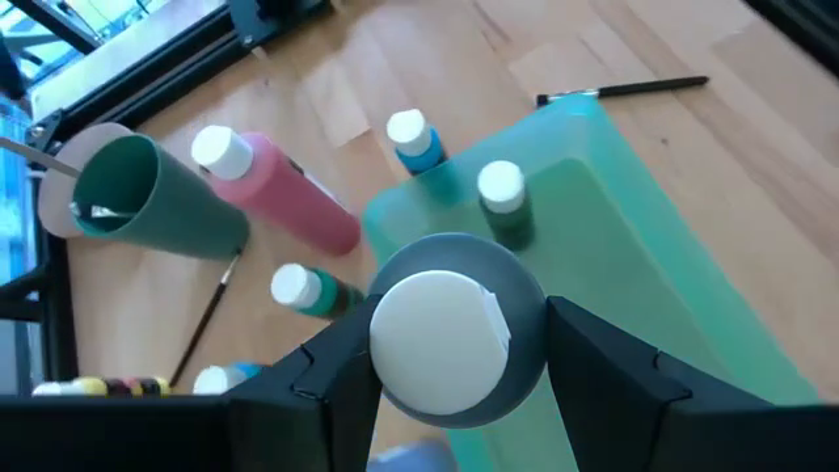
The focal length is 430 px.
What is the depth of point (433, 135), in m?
0.304
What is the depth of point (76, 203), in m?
0.326
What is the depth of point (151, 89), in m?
0.504
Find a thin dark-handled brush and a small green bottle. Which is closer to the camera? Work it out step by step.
Thin dark-handled brush: at (671, 84), depth ≈ 34.3 cm
Small green bottle: at (312, 293), depth ≈ 28.4 cm
Compare the depths: 28.4 < 34.3
Answer: small green bottle
